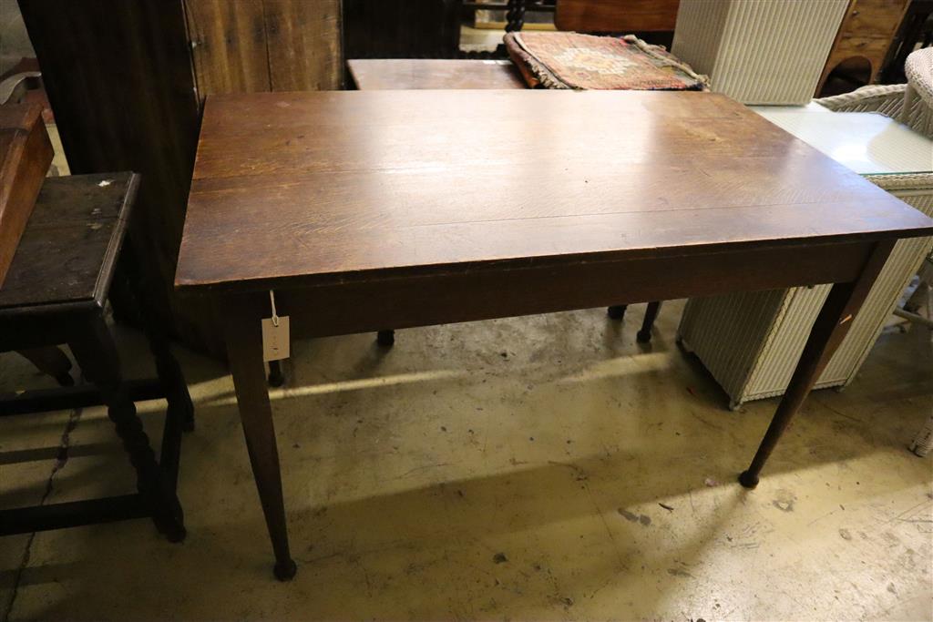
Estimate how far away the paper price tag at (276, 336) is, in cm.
97.4
